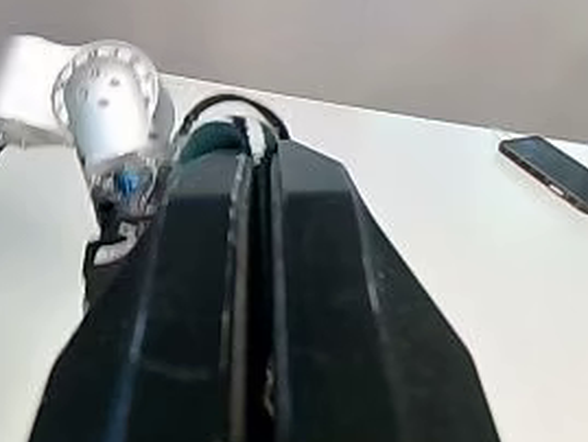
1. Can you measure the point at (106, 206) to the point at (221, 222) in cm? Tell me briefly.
About 29.0 cm, straight-line.
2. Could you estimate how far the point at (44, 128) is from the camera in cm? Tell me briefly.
Close to 34.7 cm.
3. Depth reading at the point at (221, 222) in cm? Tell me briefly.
Approximately 7.2 cm.
